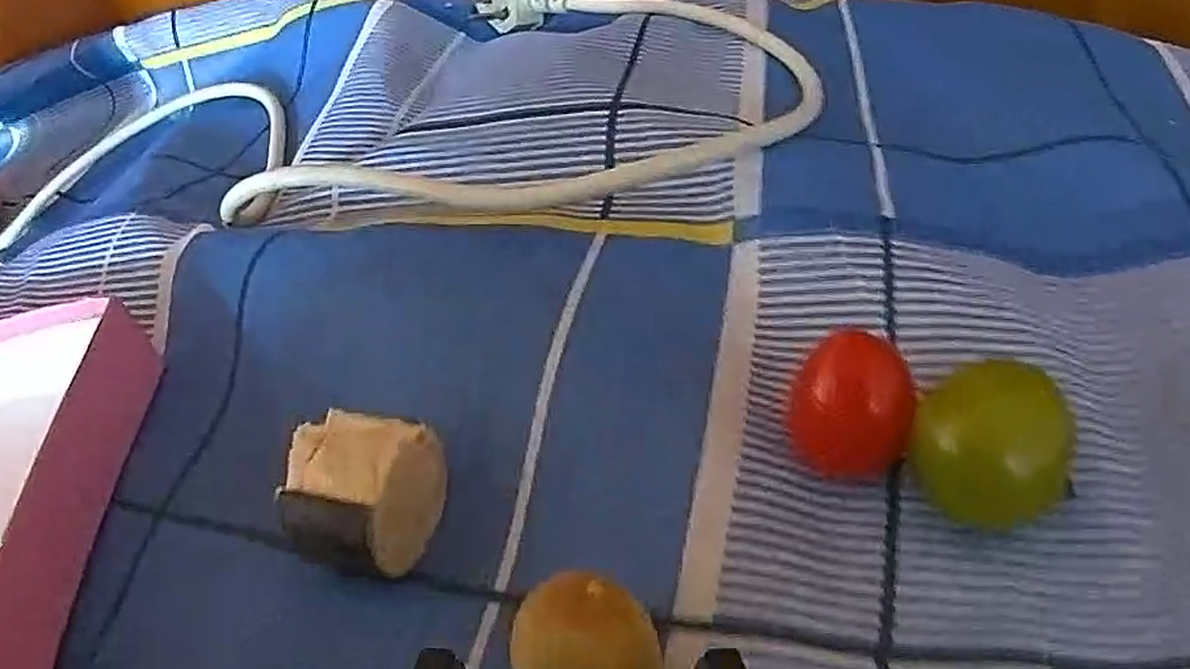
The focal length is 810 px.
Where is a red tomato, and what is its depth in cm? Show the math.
Pixel: (853, 395)
Opposite edges: (833, 475), (869, 332)
Size in the image = sqrt((869 - 833)^2 + (475 - 332)^2) = 147 px
Physical size: about 2.9 cm
Distance = focal length * physical size / size in the image = 810 * 2.9 / 147 = 16.0 cm
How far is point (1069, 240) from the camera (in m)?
0.181
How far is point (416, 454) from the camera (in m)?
0.159
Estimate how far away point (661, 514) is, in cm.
16.2
